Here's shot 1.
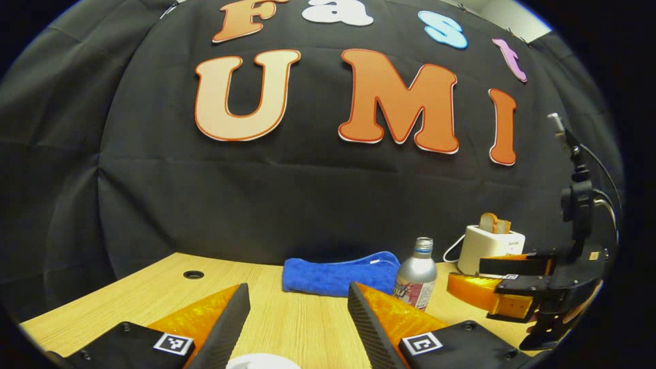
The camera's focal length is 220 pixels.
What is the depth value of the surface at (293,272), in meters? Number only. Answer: 0.497
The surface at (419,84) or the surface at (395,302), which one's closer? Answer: surface at (395,302)
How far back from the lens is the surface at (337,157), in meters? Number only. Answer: 0.553
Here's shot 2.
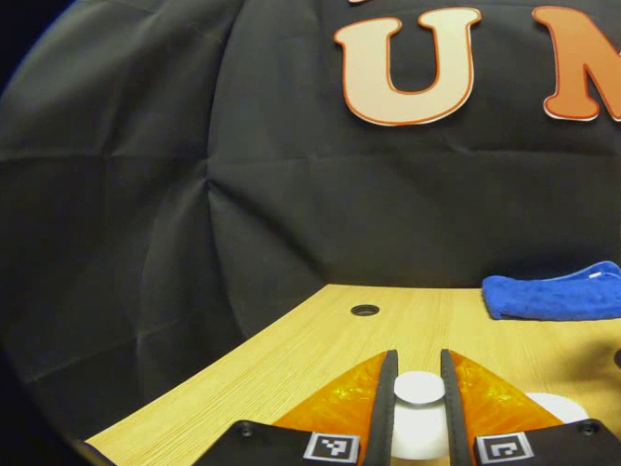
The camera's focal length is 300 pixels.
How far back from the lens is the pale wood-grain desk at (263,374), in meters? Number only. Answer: 0.345
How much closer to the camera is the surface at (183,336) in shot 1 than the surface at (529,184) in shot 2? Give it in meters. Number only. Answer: 0.381
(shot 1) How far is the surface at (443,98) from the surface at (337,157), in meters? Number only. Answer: 0.377
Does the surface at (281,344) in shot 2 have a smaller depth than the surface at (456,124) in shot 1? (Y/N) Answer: Y.
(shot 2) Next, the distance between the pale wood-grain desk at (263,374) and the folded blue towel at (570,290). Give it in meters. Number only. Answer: 0.529
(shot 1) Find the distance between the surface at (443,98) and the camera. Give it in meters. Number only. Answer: 0.524
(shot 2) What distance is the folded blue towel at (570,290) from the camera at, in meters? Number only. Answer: 0.368
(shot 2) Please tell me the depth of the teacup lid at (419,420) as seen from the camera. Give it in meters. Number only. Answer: 0.083
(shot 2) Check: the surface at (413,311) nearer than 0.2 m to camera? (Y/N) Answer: N.
